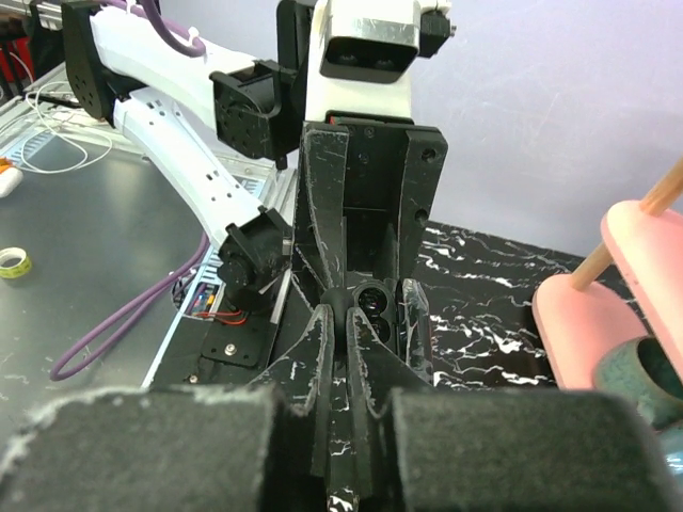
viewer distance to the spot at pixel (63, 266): 556mm
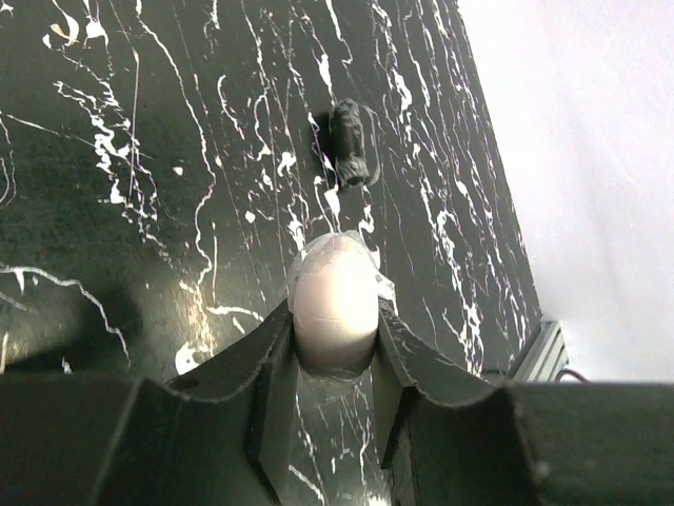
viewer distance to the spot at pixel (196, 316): 209mm
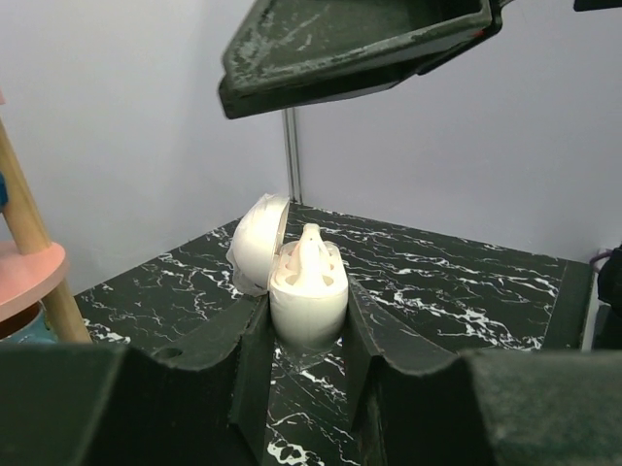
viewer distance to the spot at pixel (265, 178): 1022mm
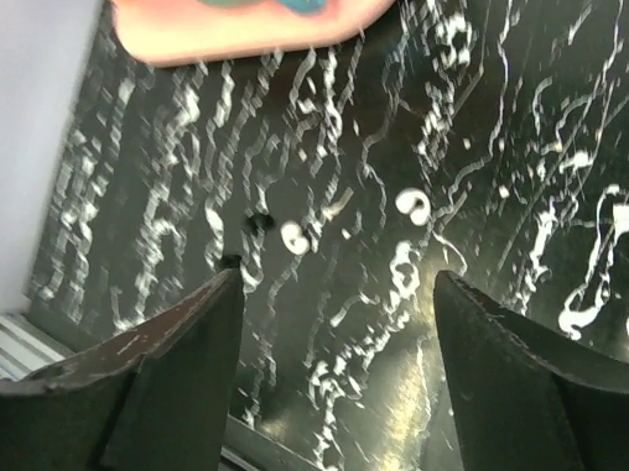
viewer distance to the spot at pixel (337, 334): 417mm
